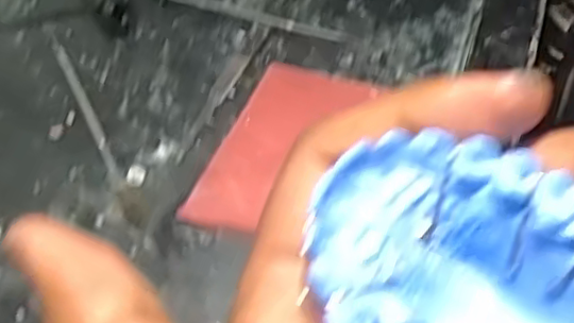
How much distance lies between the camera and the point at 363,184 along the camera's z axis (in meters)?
0.133

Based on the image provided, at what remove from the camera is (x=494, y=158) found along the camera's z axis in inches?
5.05

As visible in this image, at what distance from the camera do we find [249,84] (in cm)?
34.8

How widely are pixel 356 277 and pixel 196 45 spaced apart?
0.872 ft

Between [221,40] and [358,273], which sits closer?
[358,273]

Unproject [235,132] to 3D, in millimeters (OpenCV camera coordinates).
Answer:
(-25, -14, 328)

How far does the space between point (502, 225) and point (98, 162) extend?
0.241 metres

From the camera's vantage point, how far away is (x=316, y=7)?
376mm

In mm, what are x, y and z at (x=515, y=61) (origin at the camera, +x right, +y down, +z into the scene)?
(116, -51, 341)

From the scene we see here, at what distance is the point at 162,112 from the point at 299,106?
71mm

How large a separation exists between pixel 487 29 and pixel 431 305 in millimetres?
257

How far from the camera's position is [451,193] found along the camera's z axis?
0.432ft

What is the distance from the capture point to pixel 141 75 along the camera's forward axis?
0.360 metres

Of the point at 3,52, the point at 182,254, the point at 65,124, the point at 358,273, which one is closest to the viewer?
the point at 358,273

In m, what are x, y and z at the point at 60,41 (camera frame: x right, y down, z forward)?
(-0.123, -0.065, 0.375)

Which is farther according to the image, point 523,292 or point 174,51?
point 174,51

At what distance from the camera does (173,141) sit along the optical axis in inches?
13.07

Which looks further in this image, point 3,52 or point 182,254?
point 3,52

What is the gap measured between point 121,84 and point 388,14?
0.147 m

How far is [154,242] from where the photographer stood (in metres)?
0.300

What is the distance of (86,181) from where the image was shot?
1.067 feet

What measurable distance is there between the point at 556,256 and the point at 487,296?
0.016 metres

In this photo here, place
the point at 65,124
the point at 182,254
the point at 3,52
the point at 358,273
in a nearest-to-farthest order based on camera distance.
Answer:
the point at 358,273 → the point at 182,254 → the point at 65,124 → the point at 3,52
